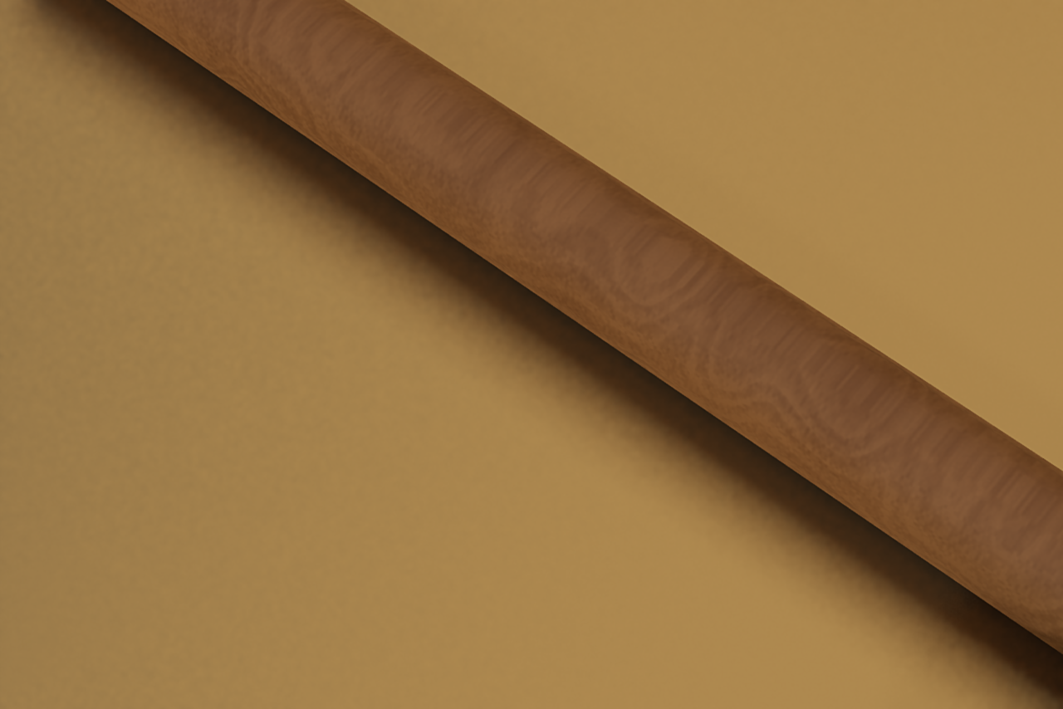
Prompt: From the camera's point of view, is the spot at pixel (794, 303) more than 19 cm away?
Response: yep

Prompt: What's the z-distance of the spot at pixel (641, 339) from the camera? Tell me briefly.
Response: Close to 42.6 cm.

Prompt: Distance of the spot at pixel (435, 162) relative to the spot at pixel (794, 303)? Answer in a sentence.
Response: The distance is about 6.8 cm.

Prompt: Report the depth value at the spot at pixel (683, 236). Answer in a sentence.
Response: I'd say 42.9 cm.

